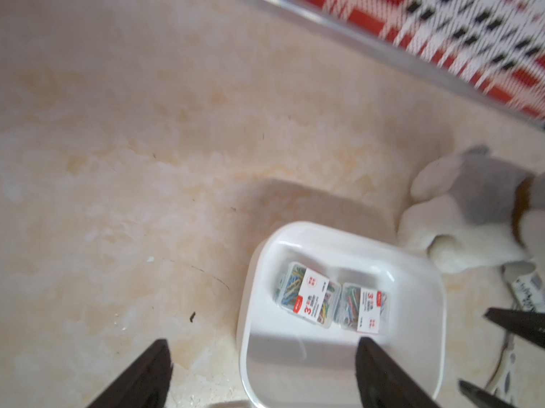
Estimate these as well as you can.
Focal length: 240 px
(1) Can you confirm the plush dog lies to the right of the end effector? Reply YES or NO.
Solution: YES.
